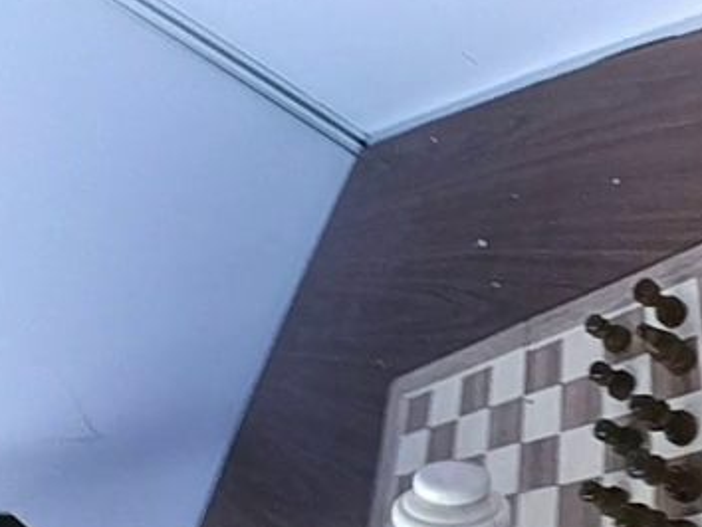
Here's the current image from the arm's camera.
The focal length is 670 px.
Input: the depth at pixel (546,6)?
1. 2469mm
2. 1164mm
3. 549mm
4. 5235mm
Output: 3
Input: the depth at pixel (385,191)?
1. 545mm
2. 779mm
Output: 2
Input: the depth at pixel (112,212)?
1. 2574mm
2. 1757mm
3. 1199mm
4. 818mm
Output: 4
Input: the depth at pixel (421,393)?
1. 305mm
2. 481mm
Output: 2
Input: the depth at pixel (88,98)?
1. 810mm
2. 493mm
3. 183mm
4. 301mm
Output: 1
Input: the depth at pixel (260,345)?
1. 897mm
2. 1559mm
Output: 1
